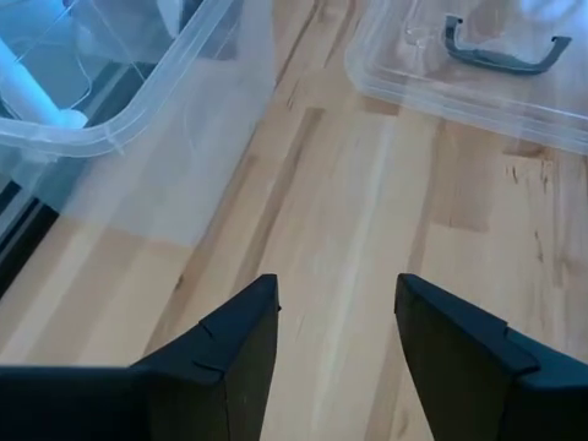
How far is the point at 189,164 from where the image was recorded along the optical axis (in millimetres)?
286

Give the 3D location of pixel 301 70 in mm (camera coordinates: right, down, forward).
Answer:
(8, -161, 426)

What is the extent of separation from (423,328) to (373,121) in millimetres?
316

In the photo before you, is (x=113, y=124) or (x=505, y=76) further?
(x=505, y=76)

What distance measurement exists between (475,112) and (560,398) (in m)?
0.37

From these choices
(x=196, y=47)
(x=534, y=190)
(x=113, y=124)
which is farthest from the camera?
(x=534, y=190)

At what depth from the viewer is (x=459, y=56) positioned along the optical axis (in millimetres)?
404

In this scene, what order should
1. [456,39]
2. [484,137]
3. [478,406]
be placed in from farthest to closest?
1. [456,39]
2. [484,137]
3. [478,406]

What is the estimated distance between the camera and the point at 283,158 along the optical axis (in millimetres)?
364

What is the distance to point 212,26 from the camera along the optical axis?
0.24m

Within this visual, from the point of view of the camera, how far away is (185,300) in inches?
11.79

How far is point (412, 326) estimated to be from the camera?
0.09m

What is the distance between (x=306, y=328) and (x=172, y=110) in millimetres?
171

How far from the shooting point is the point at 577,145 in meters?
0.33

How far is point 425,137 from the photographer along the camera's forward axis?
0.36 meters

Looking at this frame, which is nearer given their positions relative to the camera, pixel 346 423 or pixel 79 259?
pixel 346 423

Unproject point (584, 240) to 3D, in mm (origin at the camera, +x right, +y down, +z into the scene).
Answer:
(212, 15, 289)

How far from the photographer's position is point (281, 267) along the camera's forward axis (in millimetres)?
306

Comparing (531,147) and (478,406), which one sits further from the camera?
(531,147)

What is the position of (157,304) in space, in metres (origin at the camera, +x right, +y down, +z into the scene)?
(-0.104, 0.064, 0.300)

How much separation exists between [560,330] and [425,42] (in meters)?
0.31

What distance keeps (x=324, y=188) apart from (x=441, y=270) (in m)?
0.12

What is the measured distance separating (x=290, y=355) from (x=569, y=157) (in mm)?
278
